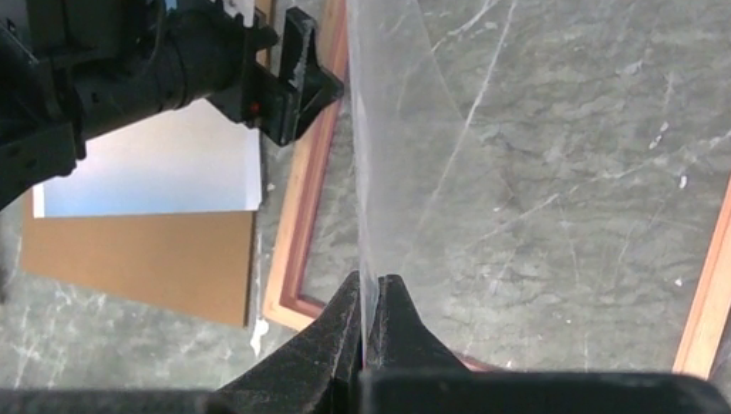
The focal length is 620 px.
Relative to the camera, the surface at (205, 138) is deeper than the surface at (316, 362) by 19.2 in.
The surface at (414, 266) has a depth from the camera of 19.2 in.
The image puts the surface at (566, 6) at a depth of 16.9 in.
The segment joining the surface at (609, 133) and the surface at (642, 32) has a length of 2.8 in.
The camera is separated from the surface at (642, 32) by 16.0 in.
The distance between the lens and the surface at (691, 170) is 15.7 in.
